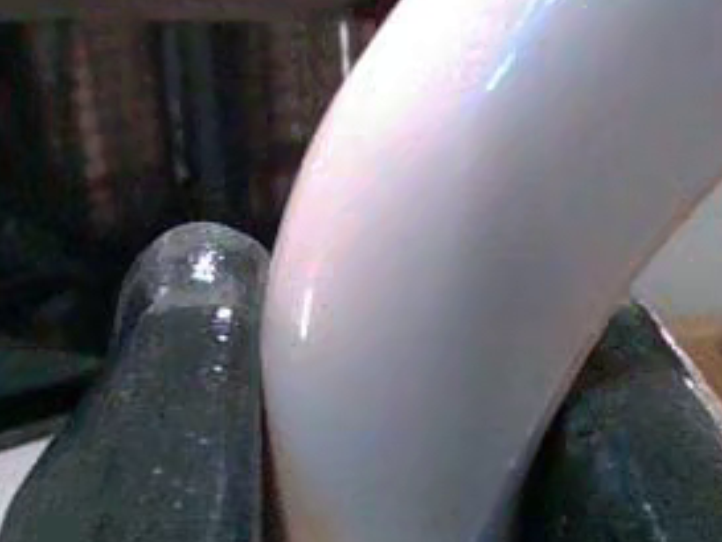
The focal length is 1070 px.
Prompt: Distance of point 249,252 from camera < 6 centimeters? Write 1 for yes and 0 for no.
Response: 0

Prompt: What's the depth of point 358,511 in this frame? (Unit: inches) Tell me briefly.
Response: Relative to the camera, point 358,511 sits at a depth of 2.7 inches.

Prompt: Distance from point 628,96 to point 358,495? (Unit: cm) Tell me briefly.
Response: The distance separating point 358,495 and point 628,96 is roughly 2.9 centimeters.

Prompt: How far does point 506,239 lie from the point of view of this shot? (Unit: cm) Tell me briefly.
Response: Point 506,239 sits 6.2 centimeters from the camera.

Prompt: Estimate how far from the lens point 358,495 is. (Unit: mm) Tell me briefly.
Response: The camera is separated from point 358,495 by 68 millimeters.

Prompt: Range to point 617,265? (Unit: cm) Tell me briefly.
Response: The distance from the camera to point 617,265 is 6.5 centimeters.

